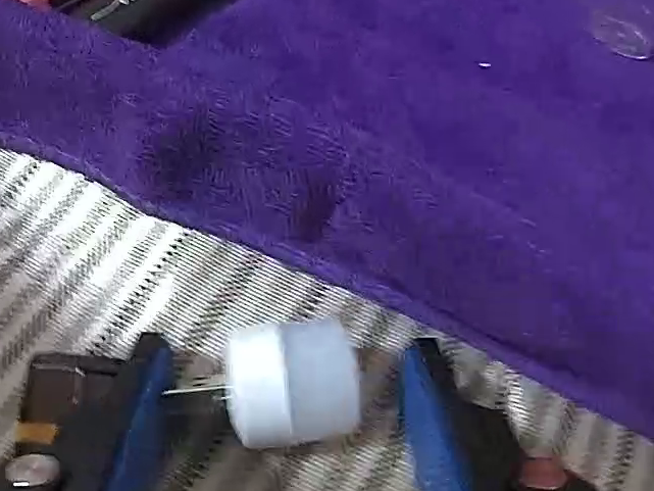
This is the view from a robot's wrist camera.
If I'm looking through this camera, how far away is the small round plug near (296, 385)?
approx. 10.4 centimeters
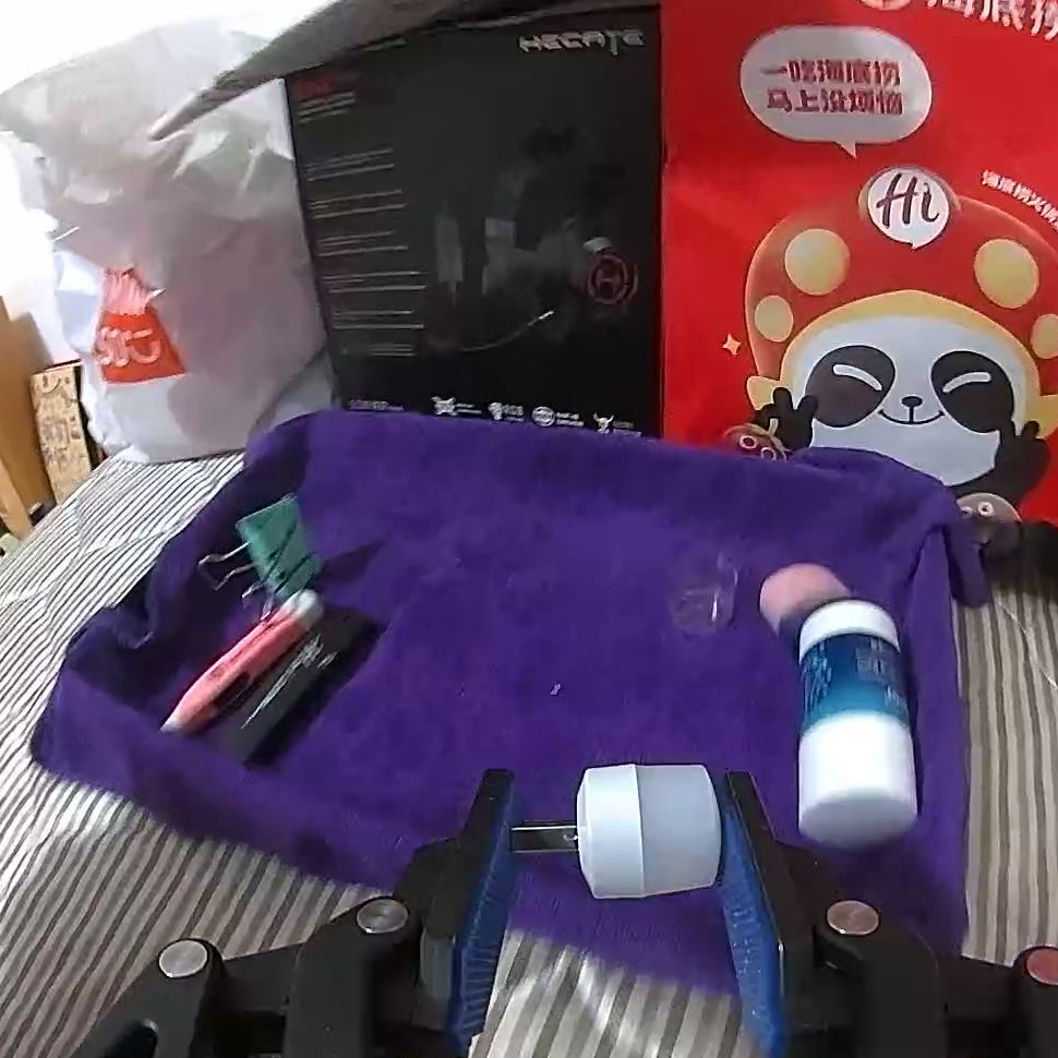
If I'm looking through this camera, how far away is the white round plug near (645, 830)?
approx. 10.2 centimeters
